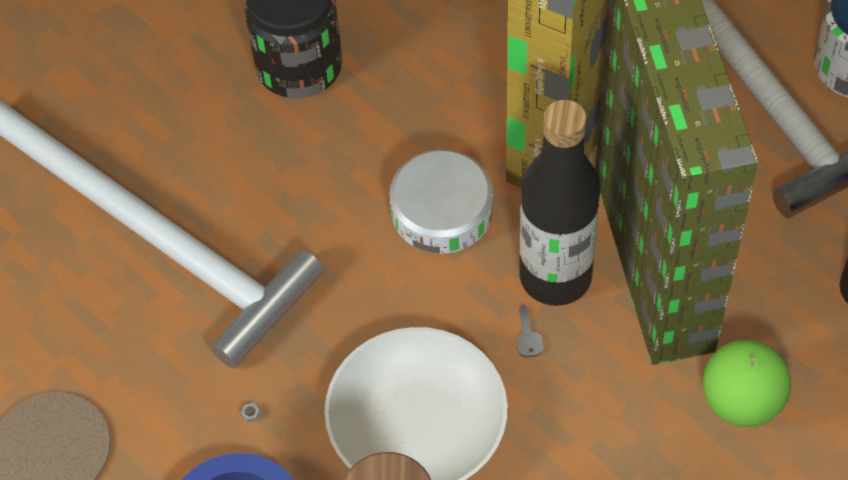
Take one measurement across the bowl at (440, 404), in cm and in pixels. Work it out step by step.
Physical size ≈ 14.0 cm
Opposite edges: (329, 389), (506, 414)
Size in the image = √((506 − 329)² + (414 − 389)²) = 179 px
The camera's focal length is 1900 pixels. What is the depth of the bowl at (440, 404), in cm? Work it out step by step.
Distance from the camera = focal length × physical size ÷ size in the image = 1900 × 14.0 ÷ 179 = 148.6 cm
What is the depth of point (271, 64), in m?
1.609
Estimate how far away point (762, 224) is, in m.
1.574
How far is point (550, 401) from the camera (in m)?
1.500
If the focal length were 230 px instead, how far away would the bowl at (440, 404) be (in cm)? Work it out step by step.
Distance from the camera = focal length × physical size ÷ size in the image = 230 × 14.0 ÷ 179 = 18.0 cm
